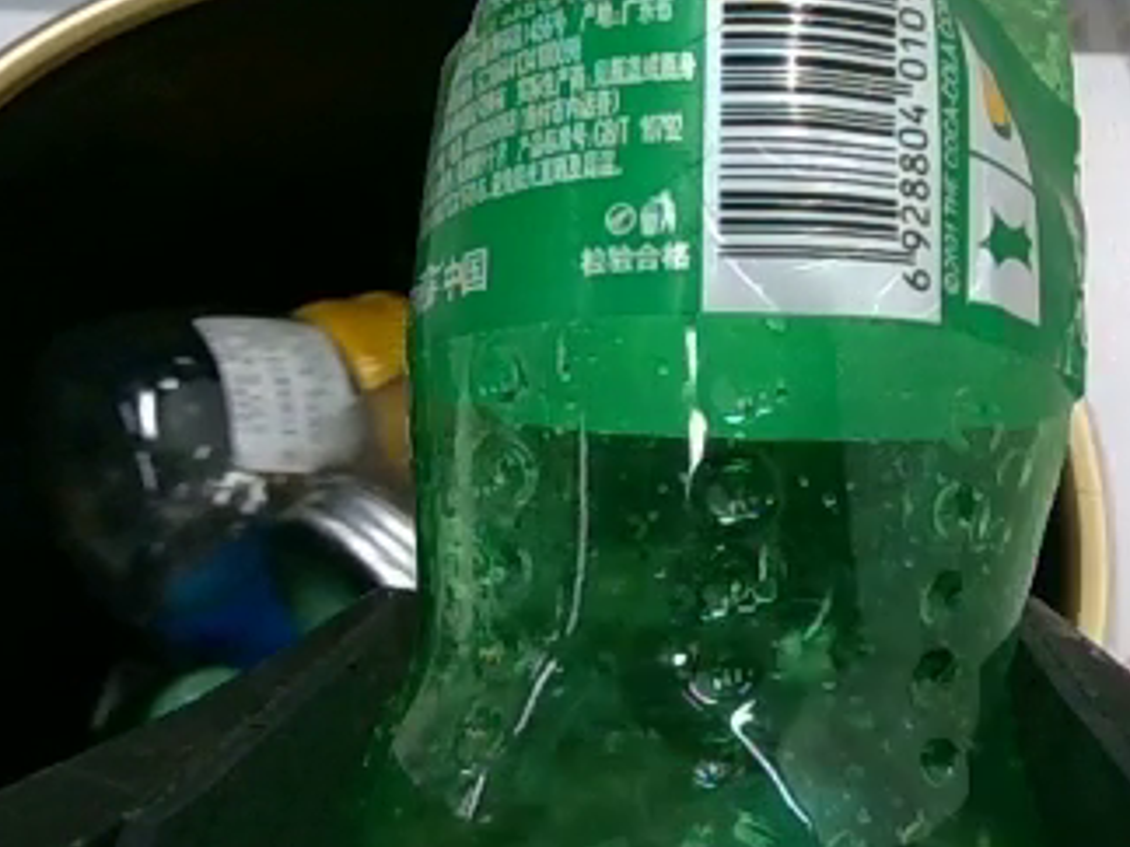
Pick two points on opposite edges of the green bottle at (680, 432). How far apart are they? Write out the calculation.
Actual size ≈ 5.4 cm
Edges: (418, 415), (1060, 458)
Size in pixels = sqrt((1060 - 418)^2 + (458 - 415)^2) = 643 px
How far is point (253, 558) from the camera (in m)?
0.273
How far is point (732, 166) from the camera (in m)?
0.103
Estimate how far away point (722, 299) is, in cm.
10.2
